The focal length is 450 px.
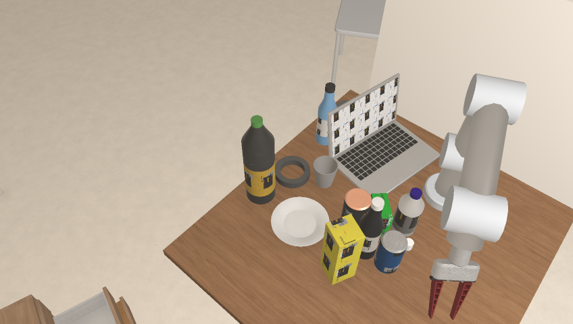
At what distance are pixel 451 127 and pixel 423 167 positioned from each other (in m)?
0.34

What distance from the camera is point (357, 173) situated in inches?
54.98

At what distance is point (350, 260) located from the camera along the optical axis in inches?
43.45

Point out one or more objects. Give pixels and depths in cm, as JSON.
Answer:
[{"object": "can", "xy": [357, 204], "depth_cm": 120.4}, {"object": "bottle", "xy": [323, 112], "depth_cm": 138.1}, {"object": "box", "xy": [341, 248], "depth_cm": 102.9}]

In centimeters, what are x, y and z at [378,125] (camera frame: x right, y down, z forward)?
(30.8, -12.1, 150.1)

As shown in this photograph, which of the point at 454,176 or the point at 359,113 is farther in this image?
the point at 359,113

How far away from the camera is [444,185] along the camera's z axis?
1.28 meters

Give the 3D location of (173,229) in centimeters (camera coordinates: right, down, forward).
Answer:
(-57.7, 34.5, 230.0)

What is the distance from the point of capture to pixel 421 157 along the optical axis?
1.44 meters

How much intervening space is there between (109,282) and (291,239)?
1.26m

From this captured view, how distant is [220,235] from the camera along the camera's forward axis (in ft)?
4.15

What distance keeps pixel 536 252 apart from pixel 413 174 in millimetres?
396

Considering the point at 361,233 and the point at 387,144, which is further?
the point at 387,144

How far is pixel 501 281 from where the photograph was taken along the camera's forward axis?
1.18 metres

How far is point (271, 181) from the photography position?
4.179 feet

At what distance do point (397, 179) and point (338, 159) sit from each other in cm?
19.4

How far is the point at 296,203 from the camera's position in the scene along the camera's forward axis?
1.32 meters
